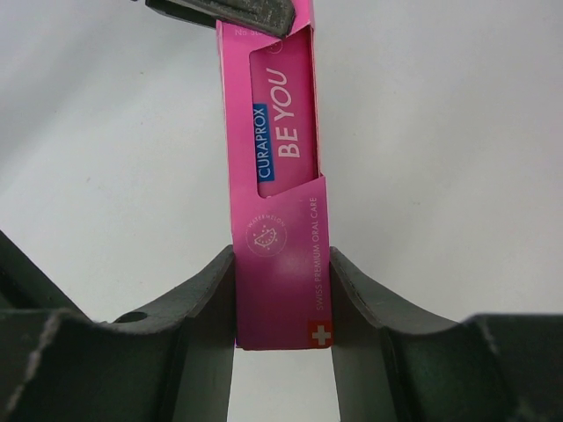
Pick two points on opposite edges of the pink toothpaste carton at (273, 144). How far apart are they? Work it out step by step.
Real span ≈ 12.3 cm
Edges: (267, 35), (286, 348)
Span in pixels = √((286 - 267)² + (348 - 35)²) = 314 px
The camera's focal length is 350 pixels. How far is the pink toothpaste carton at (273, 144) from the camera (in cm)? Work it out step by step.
Depth = focal length · real span / span in pixels = 350 · 12.3 / 314 = 13.7 cm
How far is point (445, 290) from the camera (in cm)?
30.9
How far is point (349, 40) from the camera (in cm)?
35.1
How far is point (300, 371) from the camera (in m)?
0.307
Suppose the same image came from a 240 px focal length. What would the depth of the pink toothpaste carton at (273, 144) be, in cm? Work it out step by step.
Depth = focal length · real span / span in pixels = 240 · 12.3 / 314 = 9.4 cm
